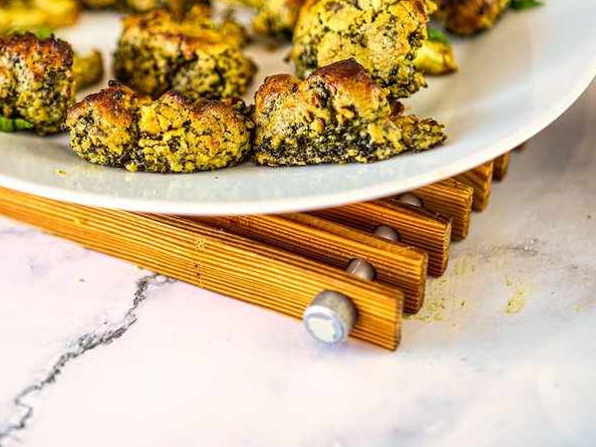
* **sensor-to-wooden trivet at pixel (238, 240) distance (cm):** 55.3
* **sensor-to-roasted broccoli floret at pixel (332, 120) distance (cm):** 54.8
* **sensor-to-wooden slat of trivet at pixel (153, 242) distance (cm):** 56.6
